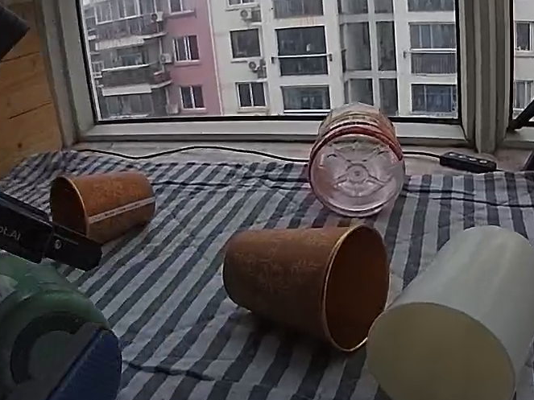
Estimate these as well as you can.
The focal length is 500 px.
How much jaw opening does the brown cup @ (320, 282) require (inches)? Roughly is fine. Say it as you would aloud.
Two inches.
What does the brown cup @ (320, 282) measure lengthwise (inches)? Roughly is fine. Say it as you would aloud.
Four inches.
Compute the depth of the brown cup @ (320, 282) in camera coordinates. In inches, please. Roughly is fine. Say it as you would aloud.
Ten inches.
